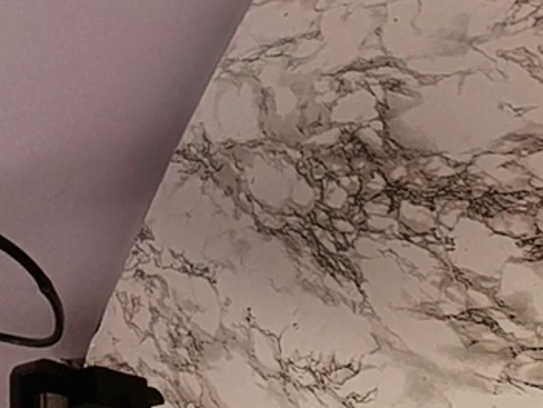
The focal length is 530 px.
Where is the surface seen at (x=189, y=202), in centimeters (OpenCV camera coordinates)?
(-10.3, -0.2, 66.5)

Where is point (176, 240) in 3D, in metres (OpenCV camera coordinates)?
(-0.119, 0.046, 0.658)

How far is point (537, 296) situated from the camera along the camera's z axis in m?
0.358

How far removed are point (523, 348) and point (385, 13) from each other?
38.5cm

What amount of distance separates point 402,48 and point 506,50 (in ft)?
0.384

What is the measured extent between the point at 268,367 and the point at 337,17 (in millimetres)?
401

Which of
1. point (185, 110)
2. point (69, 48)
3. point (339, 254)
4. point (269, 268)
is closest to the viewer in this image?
point (339, 254)

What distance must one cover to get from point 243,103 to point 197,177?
10.9 cm

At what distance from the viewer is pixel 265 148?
1.987 ft

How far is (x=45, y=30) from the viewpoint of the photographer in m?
0.620

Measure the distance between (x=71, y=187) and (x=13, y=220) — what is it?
0.310ft

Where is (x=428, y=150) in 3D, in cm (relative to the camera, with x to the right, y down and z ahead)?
(14.1, -4.8, 46.3)

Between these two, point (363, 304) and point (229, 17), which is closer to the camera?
point (363, 304)

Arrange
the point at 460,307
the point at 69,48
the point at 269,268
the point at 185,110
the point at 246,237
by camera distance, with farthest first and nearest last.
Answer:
the point at 185,110
the point at 69,48
the point at 246,237
the point at 269,268
the point at 460,307

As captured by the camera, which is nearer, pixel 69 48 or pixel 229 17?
pixel 69 48

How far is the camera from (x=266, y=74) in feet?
2.133

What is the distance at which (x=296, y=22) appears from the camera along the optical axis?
25.62 inches

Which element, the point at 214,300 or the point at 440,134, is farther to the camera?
the point at 214,300

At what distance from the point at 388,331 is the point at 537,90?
9.66 inches

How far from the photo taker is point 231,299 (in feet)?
1.849

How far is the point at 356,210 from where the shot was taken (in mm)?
496

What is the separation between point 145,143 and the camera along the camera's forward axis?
75.8 centimetres

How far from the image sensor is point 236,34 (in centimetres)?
73.2
